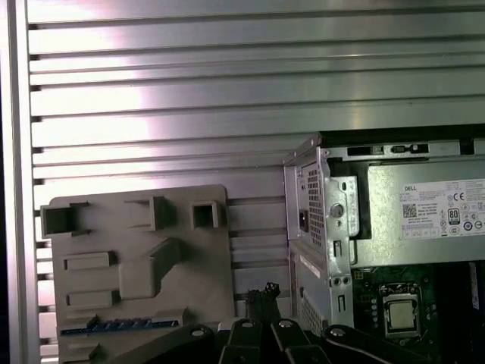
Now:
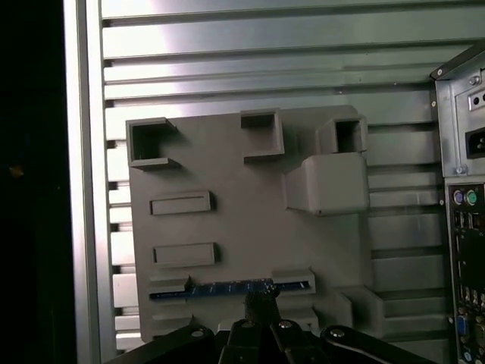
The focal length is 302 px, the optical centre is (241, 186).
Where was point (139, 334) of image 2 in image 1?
[57, 359]
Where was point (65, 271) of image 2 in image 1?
hidden
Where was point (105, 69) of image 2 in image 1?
[34, 155]
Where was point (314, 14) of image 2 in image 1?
[195, 112]
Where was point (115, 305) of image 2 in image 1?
[40, 336]
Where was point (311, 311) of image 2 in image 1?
hidden
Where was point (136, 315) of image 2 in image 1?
[56, 344]
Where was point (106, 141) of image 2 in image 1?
[34, 211]
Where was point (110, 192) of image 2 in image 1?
[37, 250]
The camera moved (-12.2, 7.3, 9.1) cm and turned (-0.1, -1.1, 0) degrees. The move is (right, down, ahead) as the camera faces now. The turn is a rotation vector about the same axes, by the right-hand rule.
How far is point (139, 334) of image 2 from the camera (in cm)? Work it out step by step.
In image 1: (57, 359)
Lens distortion: small
With the camera's turn undone = (57, 359) rotated by (0.1, 1.1, 0) degrees = (65, 356)
Shift in x = 65 - 139 = -74 px
Pixels from centre = 65 - 241 = -176 px
Depth = (focal length × move right - pixels from centre × move ahead) / shift = (302 × (-12.2) - (-176) × 9.1) / (-74) = (-3684.4 - (-1601.6)) / (-74) = -2082.8 / (-74) = 28.1 cm
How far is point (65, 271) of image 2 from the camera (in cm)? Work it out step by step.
In image 1: hidden, so can't triangulate
Depth by eye ≈ 106.5 cm
